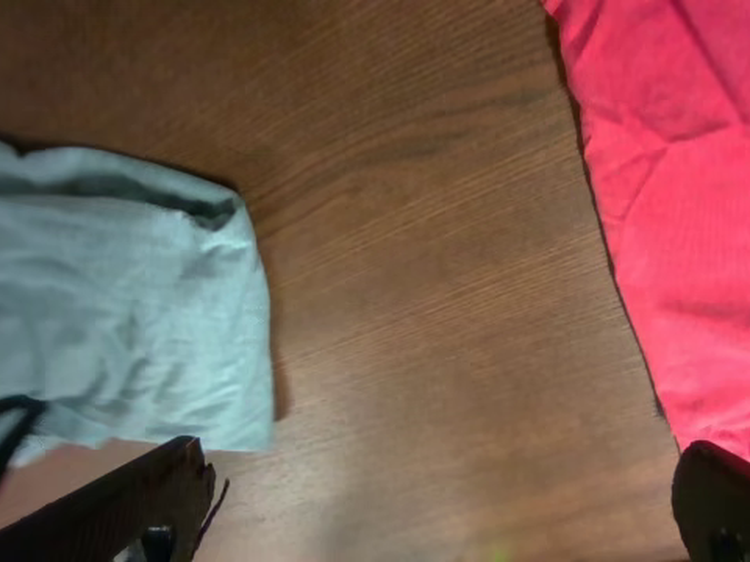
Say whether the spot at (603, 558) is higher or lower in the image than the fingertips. Lower.
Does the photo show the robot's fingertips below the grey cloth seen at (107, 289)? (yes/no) Yes.
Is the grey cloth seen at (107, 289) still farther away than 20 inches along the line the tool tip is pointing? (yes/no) No.
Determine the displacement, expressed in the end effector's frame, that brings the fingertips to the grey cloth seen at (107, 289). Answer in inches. 8.2 inches left, 2.5 inches down and 8.1 inches forward.
